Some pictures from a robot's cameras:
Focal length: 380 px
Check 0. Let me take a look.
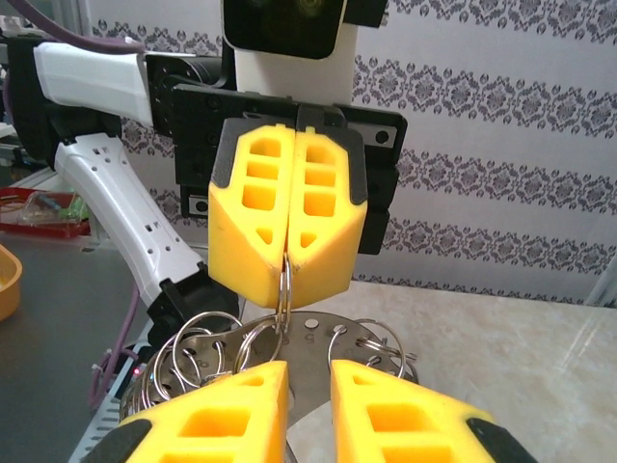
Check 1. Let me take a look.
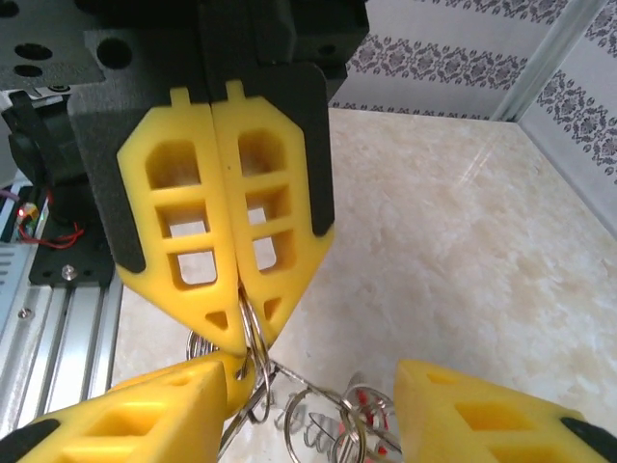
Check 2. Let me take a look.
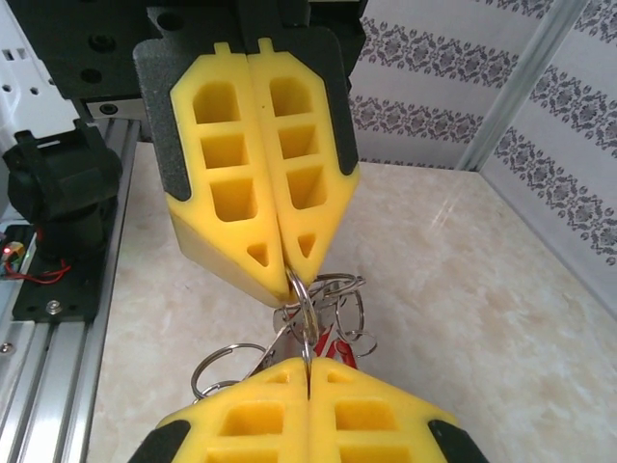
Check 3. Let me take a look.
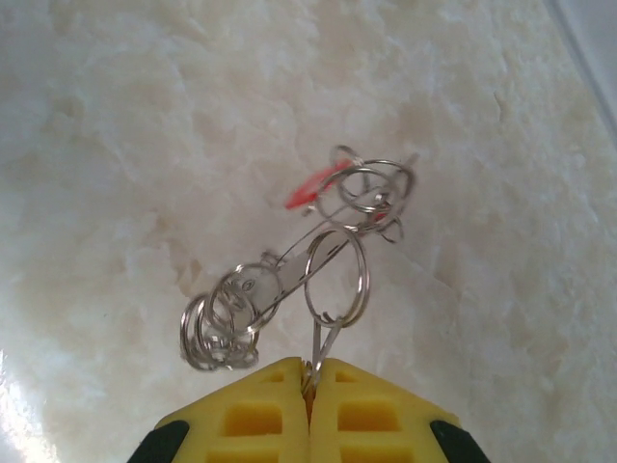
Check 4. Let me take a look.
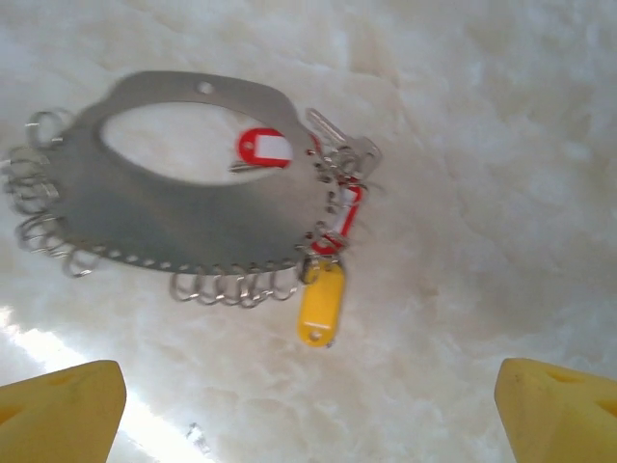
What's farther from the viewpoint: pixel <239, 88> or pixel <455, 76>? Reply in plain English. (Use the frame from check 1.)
Of pixel <239, 88> and pixel <455, 76>, the more remote from the camera is pixel <455, 76>.

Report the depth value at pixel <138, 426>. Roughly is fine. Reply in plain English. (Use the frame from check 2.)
Pixel <138, 426> is at a depth of 316 mm.

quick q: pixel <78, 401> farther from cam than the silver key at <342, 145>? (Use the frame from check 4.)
No.

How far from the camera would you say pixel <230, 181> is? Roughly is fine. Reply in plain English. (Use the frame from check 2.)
Pixel <230, 181> appears at a camera distance of 92 mm.

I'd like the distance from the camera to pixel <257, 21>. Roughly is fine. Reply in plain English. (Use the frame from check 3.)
The depth of pixel <257, 21> is 290 mm.

